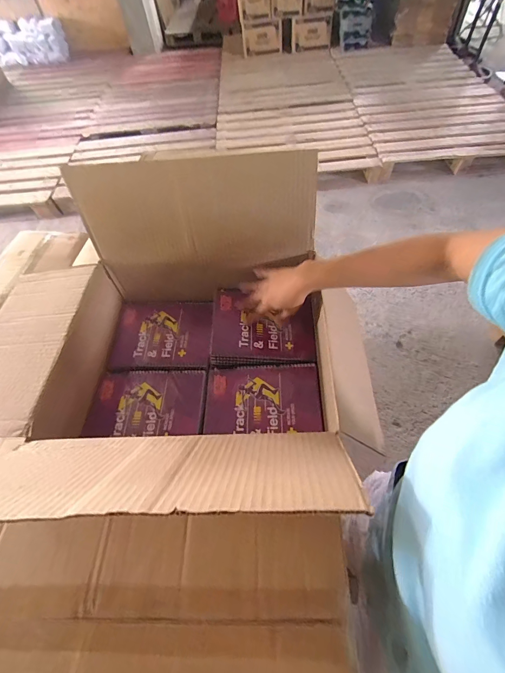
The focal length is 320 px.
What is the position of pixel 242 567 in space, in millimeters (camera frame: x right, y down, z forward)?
(-11, 250, 353)

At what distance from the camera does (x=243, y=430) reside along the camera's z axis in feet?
1.816

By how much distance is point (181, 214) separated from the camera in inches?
22.84

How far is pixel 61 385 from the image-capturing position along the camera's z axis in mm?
522

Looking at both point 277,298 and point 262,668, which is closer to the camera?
point 262,668

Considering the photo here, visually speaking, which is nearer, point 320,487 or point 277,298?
point 320,487

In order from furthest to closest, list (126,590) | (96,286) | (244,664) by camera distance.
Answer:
(96,286)
(126,590)
(244,664)

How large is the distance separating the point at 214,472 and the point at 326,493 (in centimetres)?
11.3

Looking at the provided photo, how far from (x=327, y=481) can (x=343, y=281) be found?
0.319 m

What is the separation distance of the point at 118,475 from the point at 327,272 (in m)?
0.394

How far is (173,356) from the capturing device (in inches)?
26.14

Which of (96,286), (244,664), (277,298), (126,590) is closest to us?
(244,664)

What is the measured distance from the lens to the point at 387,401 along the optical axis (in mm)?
1714

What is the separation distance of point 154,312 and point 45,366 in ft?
0.834

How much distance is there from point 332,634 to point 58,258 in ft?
4.227

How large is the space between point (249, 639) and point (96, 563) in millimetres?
184

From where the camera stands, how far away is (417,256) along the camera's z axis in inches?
17.55

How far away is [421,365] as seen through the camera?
1.821 m

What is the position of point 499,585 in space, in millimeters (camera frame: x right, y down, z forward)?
(145, 146, 187)

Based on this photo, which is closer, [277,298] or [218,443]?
[218,443]

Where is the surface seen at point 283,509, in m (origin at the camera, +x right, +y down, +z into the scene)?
(0.024, 0.132, 0.248)

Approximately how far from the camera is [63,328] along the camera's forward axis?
1.842 feet

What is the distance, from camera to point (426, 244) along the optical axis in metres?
0.434
